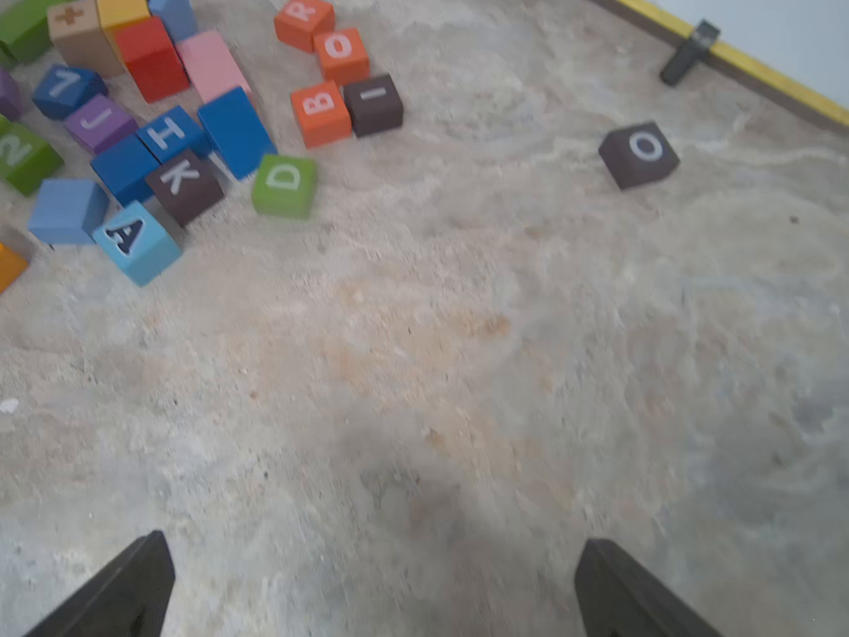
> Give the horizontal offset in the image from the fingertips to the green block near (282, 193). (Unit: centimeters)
Left 5.2 centimeters.
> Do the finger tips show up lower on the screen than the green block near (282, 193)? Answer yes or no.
Yes.
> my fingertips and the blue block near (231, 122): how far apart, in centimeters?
Around 23.3 centimeters.
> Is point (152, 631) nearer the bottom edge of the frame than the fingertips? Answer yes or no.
Yes.
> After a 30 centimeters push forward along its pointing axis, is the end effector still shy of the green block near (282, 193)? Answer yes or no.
No.
